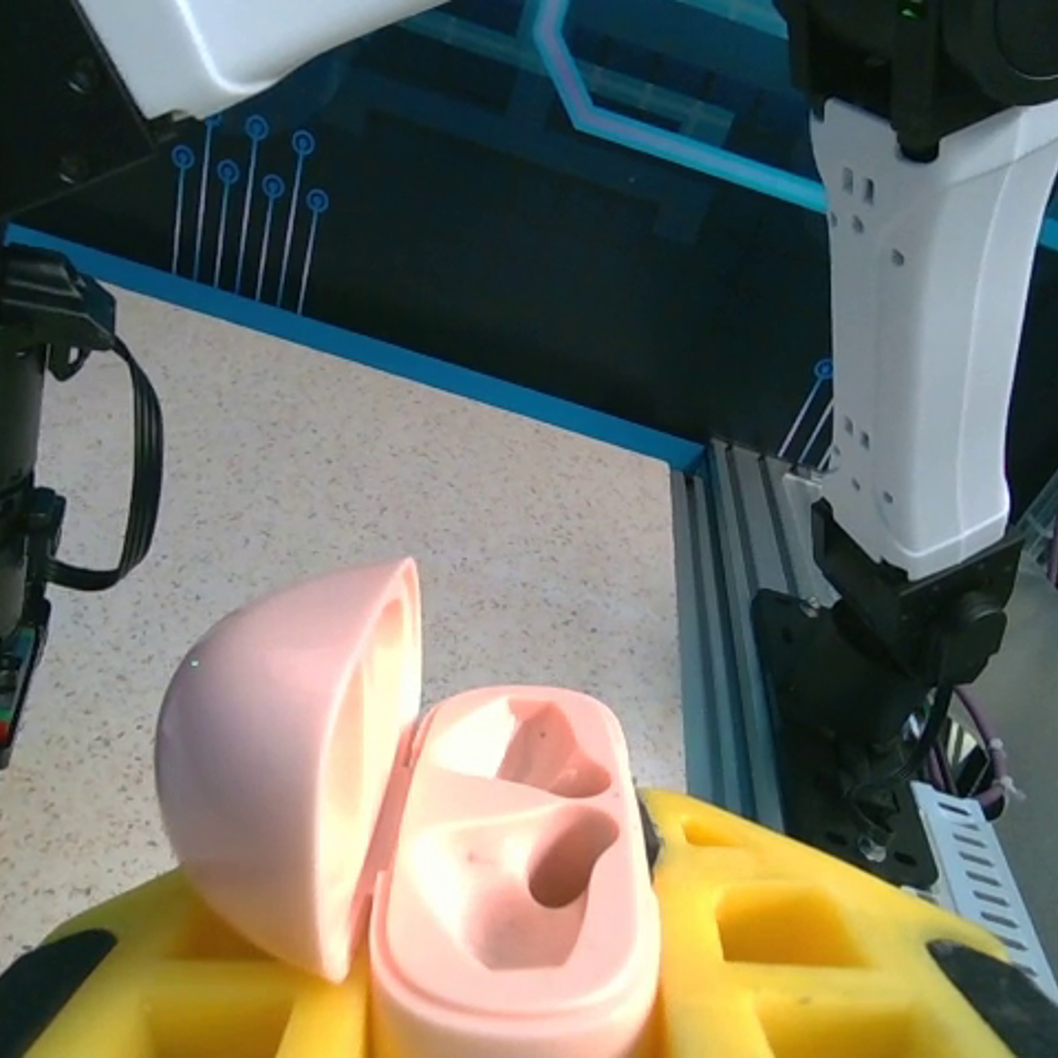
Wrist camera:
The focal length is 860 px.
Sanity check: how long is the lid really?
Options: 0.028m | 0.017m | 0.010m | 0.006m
0.028m
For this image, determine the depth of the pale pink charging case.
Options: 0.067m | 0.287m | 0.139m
0.067m
